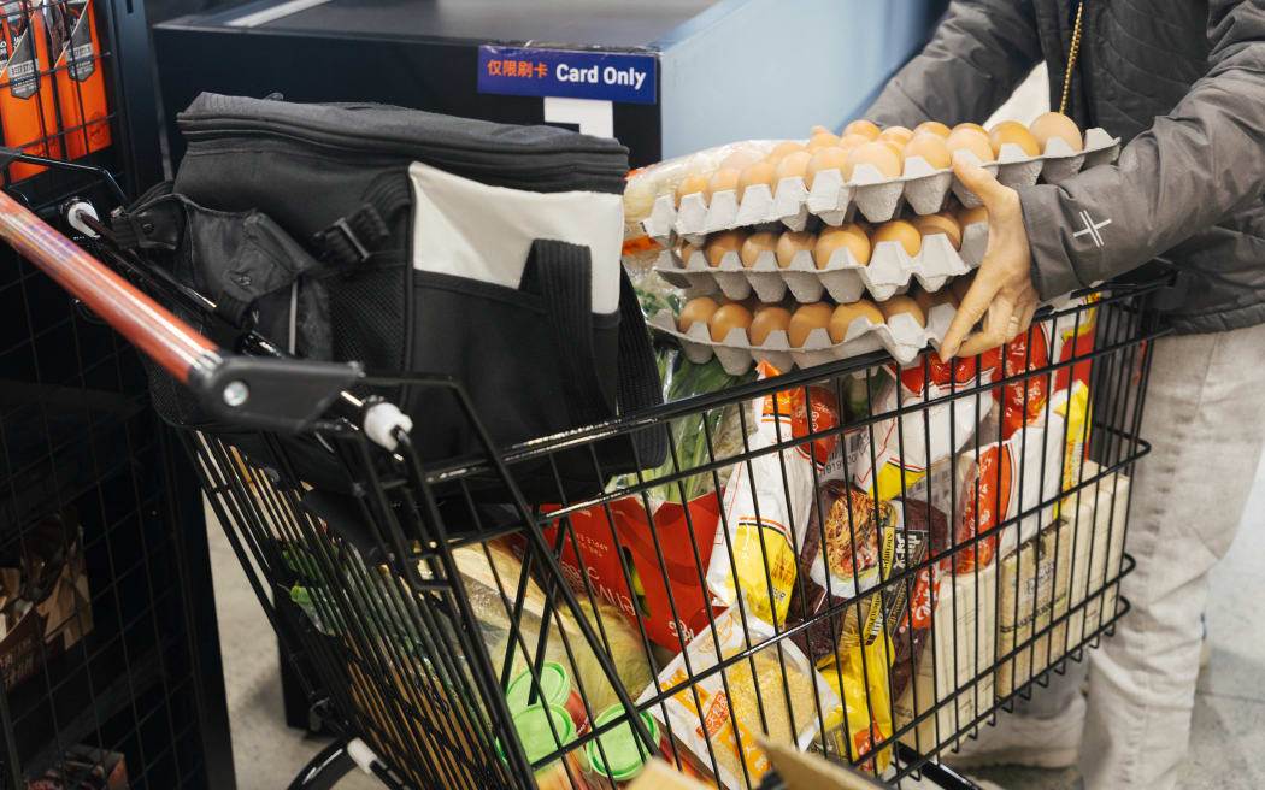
Question: Measure how far the egg carton seen at x=865, y=194 and pixel x=1169, y=572 are from each other. Use m. Reply in plain English.
Answer: approx 0.56 m

Question: Measure how far pixel x=971, y=306 and pixel x=1184, y=426 are from each other. Use m. Reply in plain English.
Answer: approx 0.39 m

Question: Is the egg carton seen at x=865, y=194 nearer to the camera than pixel x=1184, y=426, or the other way round? Reply in plain English.
Answer: the egg carton seen at x=865, y=194

Question: Compare the depth of pixel x=1169, y=572 and pixel x=971, y=306; which is closer to the camera? Reply in plain English.
Answer: pixel x=971, y=306

Question: Depth estimate for pixel x=28, y=502, please. Use m. Reply in plain English.
Answer: It's about 1.43 m away.

